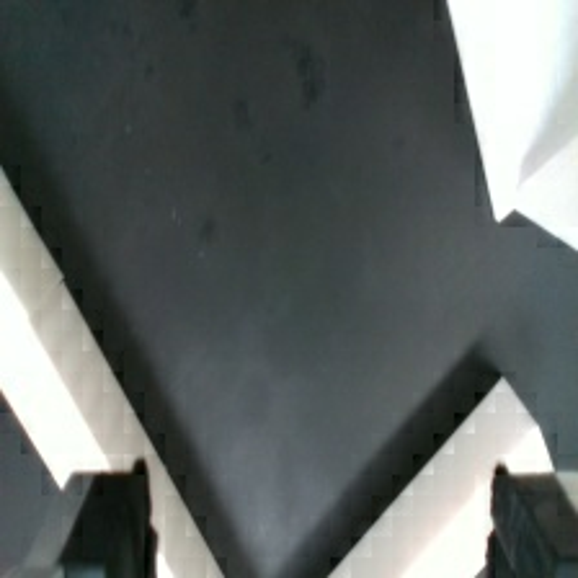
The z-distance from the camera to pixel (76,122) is 17.7 cm.
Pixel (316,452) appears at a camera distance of 20.9 cm.
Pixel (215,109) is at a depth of 17.9 cm.
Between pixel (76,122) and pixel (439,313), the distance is 17.4 cm.
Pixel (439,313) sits 20.0 cm from the camera.
